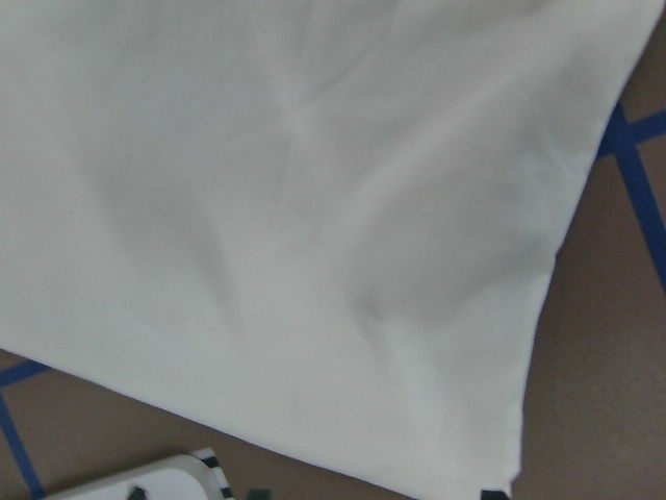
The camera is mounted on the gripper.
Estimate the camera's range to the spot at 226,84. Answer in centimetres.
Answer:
25 centimeters
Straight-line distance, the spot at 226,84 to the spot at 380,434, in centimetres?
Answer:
20 centimeters
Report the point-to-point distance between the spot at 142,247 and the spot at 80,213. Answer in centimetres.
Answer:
4 centimeters
